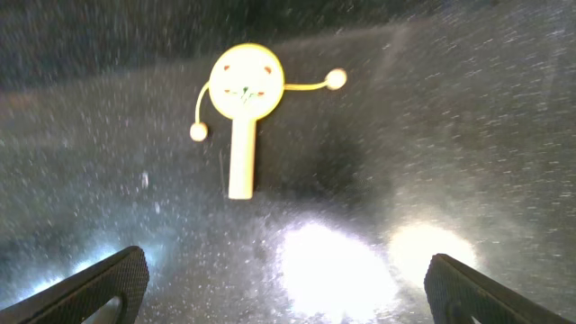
- the spot at pixel <448, 187> distance to camera: 187 millimeters
- the spot at pixel <342, 270> distance to camera: 200 millimeters
- the yellow rattle drum at pixel <243, 90> distance to camera: 193 millimeters
- the spot at pixel <379, 270> distance to camera: 196 millimeters
- the spot at pixel <547, 165> distance to camera: 177 millimeters
- the spot at pixel <398, 114> distance to camera: 190 millimeters
